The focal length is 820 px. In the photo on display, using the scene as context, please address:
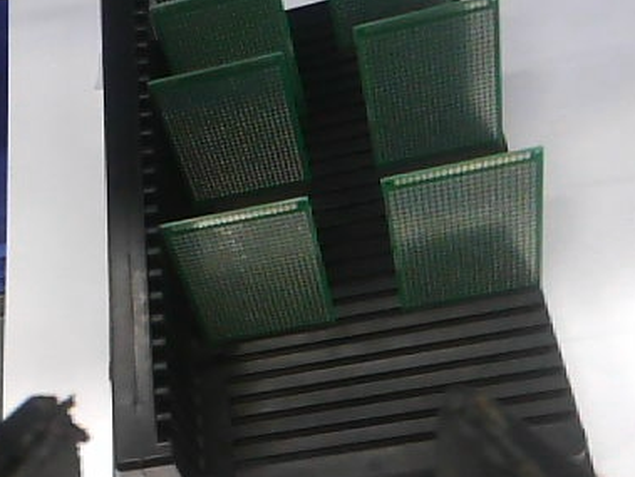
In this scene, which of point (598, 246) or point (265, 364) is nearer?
point (265, 364)

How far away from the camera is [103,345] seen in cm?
39.1

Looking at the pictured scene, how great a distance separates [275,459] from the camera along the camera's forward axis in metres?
0.34

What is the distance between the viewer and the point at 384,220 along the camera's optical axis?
386mm

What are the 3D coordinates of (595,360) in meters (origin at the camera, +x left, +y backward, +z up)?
(-0.124, -0.383, -0.055)

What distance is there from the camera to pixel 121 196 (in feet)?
1.06

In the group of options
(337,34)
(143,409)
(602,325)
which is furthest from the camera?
(337,34)

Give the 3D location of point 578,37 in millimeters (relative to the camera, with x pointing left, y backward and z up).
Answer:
(-141, -466, 109)

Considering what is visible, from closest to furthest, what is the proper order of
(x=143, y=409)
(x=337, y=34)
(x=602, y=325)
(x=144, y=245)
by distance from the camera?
(x=143, y=409) → (x=144, y=245) → (x=602, y=325) → (x=337, y=34)

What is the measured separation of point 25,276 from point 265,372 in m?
0.14

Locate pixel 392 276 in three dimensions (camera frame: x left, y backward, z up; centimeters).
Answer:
(-3.4, -37.3, -1.7)

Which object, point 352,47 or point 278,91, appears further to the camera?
point 352,47

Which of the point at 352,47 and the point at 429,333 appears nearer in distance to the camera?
the point at 429,333

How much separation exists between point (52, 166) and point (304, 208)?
0.611 ft

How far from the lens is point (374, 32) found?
0.35 metres

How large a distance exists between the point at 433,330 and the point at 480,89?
110 mm

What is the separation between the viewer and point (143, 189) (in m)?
0.33

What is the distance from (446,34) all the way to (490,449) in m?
0.28

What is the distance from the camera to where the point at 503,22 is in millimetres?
473

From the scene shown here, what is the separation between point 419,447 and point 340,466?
3.3 centimetres

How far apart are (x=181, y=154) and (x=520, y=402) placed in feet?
0.60

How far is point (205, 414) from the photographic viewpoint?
34.8 centimetres

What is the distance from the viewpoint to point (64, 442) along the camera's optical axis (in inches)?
4.32
